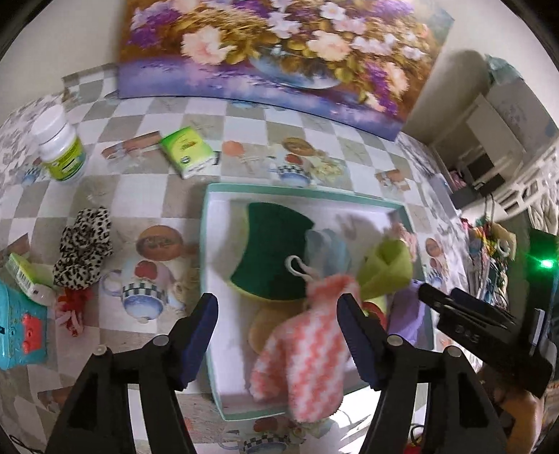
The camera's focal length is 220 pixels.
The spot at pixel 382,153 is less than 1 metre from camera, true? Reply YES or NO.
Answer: YES.
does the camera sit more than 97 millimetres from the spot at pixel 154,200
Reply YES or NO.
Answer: YES.
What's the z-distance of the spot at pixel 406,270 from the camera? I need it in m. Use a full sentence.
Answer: Seen from the camera, the spot at pixel 406,270 lies at a depth of 0.20 metres.
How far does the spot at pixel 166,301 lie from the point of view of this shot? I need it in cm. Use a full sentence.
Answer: The range from the camera to the spot at pixel 166,301 is 19 centimetres.
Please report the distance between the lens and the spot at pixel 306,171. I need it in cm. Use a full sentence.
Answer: The camera sees the spot at pixel 306,171 at a depth of 31 centimetres.
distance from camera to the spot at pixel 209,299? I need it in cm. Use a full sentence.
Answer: The spot at pixel 209,299 has a depth from the camera of 10 centimetres.
